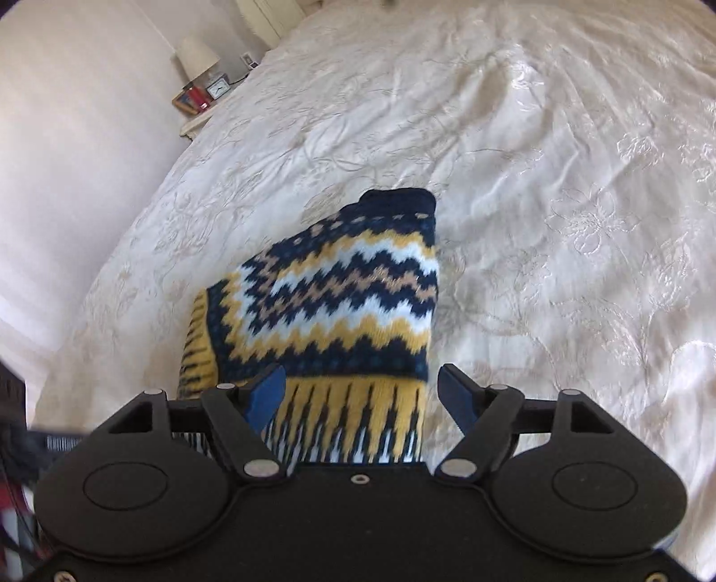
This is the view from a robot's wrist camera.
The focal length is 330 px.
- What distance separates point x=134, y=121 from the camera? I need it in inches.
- 48.0 inches
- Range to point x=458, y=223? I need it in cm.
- 25.8 centimetres
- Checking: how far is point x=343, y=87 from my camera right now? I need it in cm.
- 52.8 centimetres
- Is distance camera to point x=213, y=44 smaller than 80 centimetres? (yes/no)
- no
